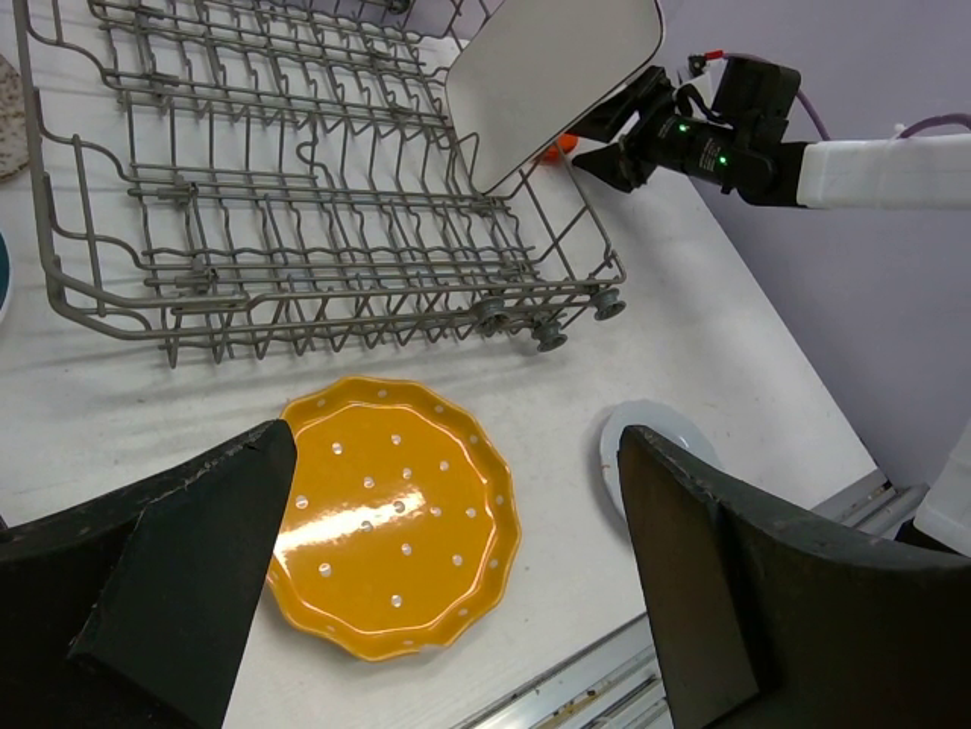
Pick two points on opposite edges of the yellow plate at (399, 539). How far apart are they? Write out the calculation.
Real size: about 19.2 cm
Edge pixels: (385, 658), (409, 382)
Size in the image = sqrt((409 - 385)^2 + (658 - 382)^2) = 277 px
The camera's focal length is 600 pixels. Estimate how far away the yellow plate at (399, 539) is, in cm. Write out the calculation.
Distance from the camera = focal length * real size / size in the image = 600 * 19.2 / 277 = 41.6 cm
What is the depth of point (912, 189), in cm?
46.9
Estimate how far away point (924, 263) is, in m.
0.70
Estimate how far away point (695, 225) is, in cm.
81.4
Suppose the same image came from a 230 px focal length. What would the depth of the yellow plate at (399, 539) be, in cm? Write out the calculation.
Distance from the camera = focal length * real size / size in the image = 230 * 19.2 / 277 = 15.9 cm
